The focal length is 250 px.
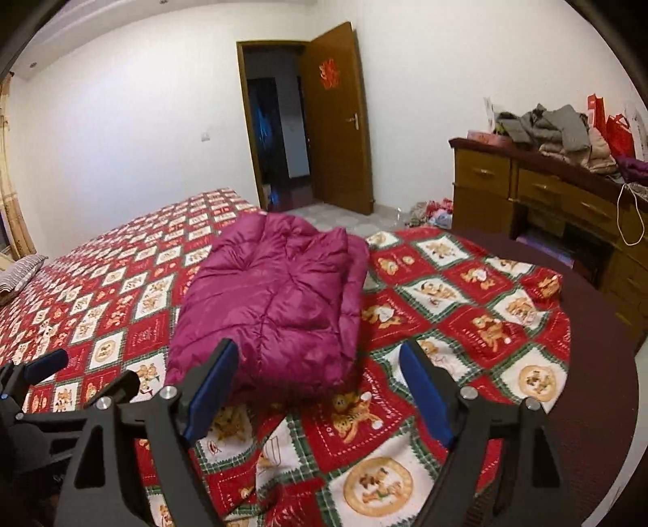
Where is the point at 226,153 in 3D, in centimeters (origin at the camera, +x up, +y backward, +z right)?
(112.8, -196.1, -83.3)

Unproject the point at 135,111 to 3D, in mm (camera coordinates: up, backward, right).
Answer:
(1389, -1306, -1537)

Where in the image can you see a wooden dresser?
(546, 194)

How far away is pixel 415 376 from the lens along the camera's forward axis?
0.299 feet

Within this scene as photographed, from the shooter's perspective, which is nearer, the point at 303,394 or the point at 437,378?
the point at 437,378

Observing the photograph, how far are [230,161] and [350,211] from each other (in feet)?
4.16

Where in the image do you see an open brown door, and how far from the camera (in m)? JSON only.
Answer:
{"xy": [336, 117], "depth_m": 1.962}

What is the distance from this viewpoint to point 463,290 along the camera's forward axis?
0.919ft

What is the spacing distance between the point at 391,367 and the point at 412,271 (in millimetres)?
165

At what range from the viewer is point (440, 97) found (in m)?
1.08

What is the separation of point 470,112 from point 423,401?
1541 mm

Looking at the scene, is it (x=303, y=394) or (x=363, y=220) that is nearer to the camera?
(x=303, y=394)

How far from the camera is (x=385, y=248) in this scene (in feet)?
1.26

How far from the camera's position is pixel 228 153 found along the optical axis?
6.479 feet

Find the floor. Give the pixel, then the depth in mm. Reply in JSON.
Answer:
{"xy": [341, 215], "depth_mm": 2384}

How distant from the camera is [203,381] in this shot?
0.08 m

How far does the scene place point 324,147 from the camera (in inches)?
92.10

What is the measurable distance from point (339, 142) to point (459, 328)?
7.518ft

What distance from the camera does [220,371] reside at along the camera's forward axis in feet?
0.30
